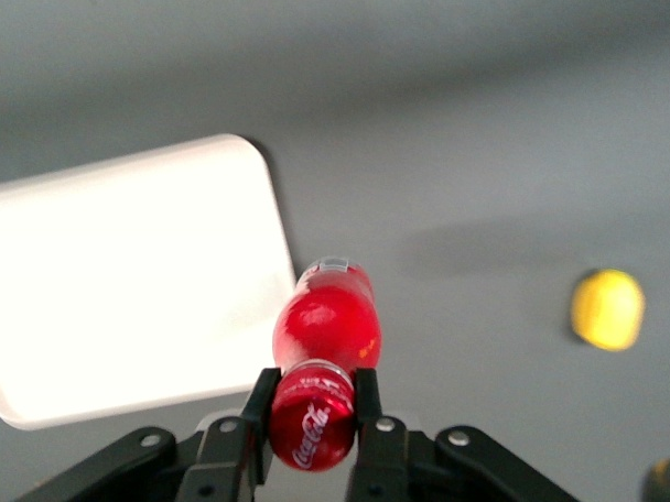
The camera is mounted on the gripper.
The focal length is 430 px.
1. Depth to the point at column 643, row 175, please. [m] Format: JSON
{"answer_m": 0.410}
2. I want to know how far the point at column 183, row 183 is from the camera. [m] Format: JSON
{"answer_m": 0.425}
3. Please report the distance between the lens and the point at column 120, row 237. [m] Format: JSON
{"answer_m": 0.438}
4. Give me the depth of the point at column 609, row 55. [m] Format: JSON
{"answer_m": 0.387}
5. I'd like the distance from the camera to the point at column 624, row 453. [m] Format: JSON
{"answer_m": 0.474}
